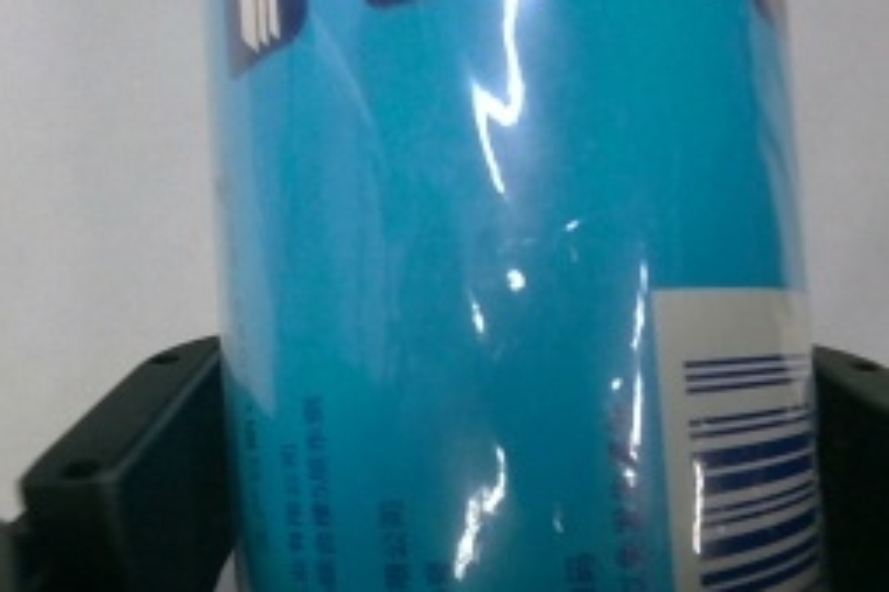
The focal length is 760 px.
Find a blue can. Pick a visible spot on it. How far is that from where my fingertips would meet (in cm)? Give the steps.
Where the fingertips would meet: at (523, 420), depth ≈ 11.2 cm
Blue can: at (519, 334), depth ≈ 6.1 cm
Forward = object depth - fingertip depth = 6.1 - 11.2 = -5.1 cm
Right of the fingertips ≈ -0.5 cm
Down from the fingertips ≈ -0.8 cm
Total distance = sqrt(forward^2 + right^2 + down^2) = sqrt((-5.1)^2 + (-0.5)^2 + (-0.8)^2) = 5.2 cm
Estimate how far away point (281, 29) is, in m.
0.07
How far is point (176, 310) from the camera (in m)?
0.11
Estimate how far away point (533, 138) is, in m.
0.06
